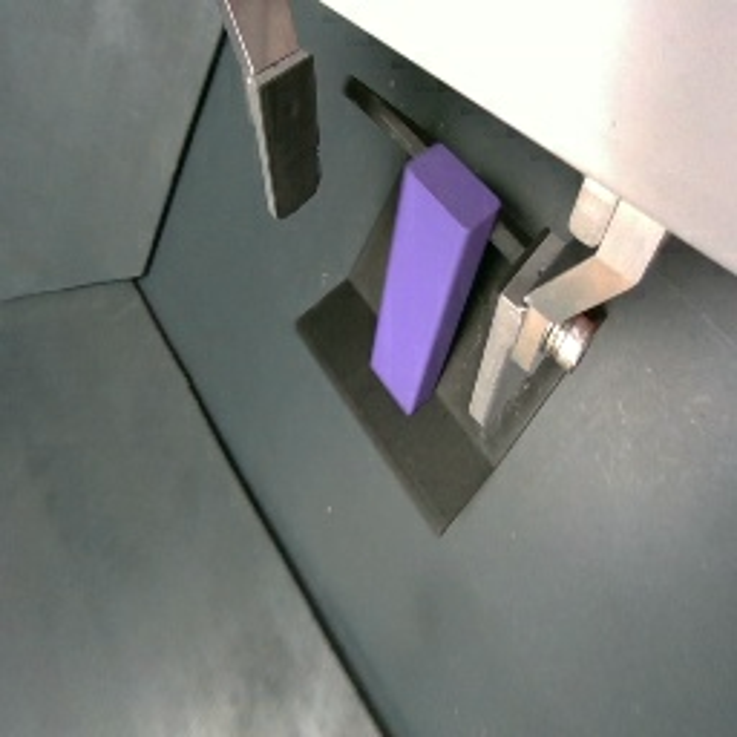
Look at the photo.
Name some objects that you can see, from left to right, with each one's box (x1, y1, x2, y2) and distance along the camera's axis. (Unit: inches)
black angled holder: [297, 190, 564, 533], 9.2 in
purple rectangular block: [371, 144, 501, 415], 6.3 in

